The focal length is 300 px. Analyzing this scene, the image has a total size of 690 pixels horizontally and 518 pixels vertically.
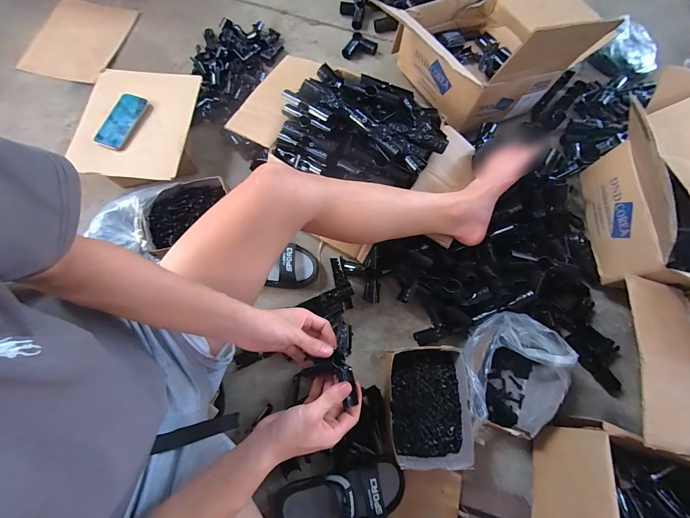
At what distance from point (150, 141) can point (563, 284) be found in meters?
0.99

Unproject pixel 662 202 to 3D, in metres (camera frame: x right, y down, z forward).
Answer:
(0.628, -0.112, 0.600)

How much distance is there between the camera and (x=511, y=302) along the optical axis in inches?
24.56

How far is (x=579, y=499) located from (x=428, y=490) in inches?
10.27

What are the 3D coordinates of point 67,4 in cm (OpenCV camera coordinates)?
(-90.1, -82.6, 98.4)

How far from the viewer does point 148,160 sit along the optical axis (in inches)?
27.48

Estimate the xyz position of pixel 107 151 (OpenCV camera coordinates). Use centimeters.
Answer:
(-55.1, -25.0, 70.3)

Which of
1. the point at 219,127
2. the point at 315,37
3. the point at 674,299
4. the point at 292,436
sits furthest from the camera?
the point at 315,37

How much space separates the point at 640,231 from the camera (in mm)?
631

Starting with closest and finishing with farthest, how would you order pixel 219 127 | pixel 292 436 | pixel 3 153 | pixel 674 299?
pixel 3 153 → pixel 292 436 → pixel 674 299 → pixel 219 127

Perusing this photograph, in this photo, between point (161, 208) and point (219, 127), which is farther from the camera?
point (219, 127)

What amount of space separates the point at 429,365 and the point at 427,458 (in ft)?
0.56

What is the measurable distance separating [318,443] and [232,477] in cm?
10.3

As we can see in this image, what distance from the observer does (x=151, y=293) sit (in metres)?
0.38

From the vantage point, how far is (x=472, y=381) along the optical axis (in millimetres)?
567

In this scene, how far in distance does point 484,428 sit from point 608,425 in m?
0.21

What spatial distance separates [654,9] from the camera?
103.3cm

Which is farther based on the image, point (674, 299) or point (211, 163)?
point (211, 163)

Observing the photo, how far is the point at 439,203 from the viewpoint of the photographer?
583 millimetres

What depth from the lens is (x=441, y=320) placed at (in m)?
0.68

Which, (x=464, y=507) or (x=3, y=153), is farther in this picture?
(x=464, y=507)

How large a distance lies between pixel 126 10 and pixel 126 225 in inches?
32.52

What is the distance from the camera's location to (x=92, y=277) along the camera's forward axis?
351 mm
